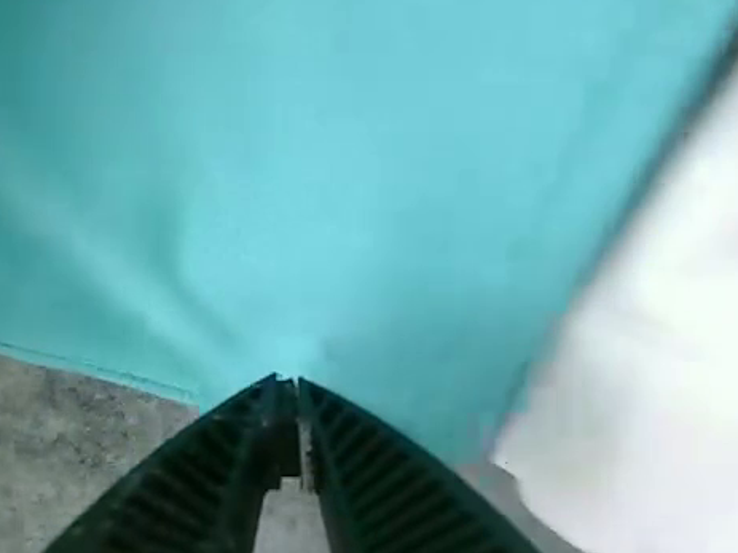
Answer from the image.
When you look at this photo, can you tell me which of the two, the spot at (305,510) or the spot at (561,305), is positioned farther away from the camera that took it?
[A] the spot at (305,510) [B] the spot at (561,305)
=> A
